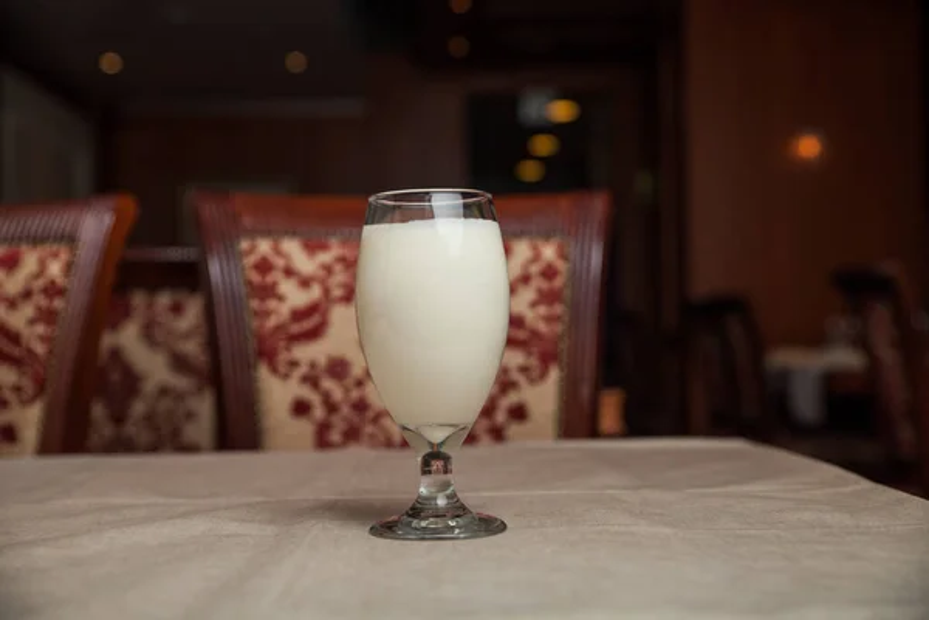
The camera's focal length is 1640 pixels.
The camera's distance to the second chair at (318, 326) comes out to 6.3 ft.
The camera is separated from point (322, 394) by 6.3 ft.
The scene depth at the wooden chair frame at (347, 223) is 6.4 ft.
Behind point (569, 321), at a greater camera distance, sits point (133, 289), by 1.0 ft.
